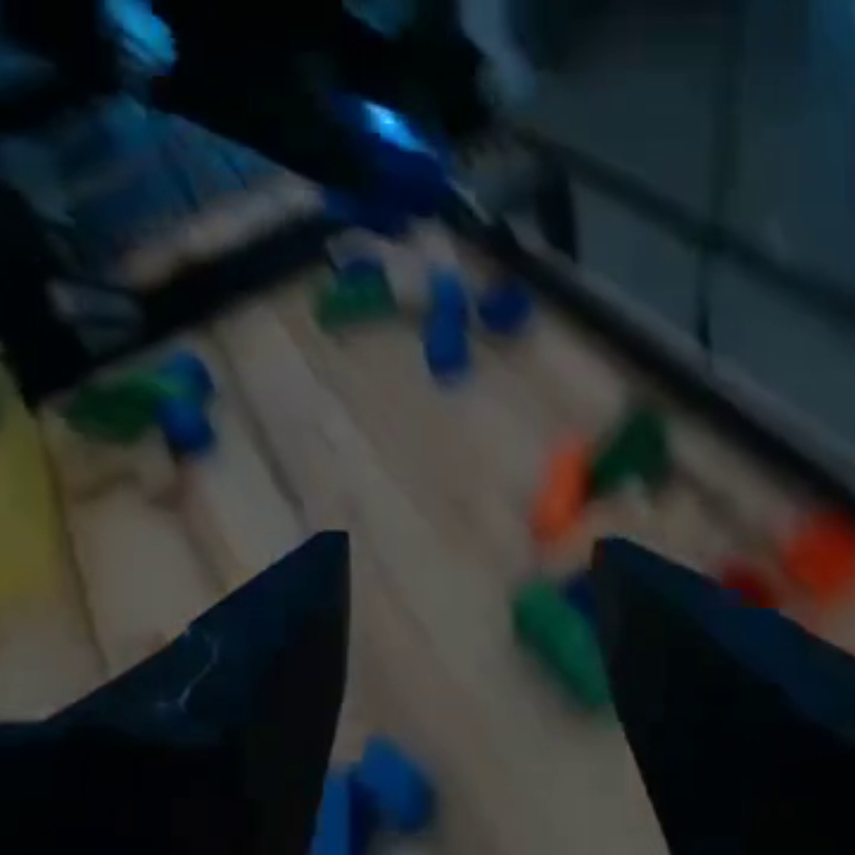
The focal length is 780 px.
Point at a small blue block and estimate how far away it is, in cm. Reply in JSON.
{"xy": [179, 414], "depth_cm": 54.8}
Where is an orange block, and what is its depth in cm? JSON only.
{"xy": [566, 485], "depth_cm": 43.4}
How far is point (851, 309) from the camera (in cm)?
171.7
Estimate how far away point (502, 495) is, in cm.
48.0
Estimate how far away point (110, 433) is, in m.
0.564
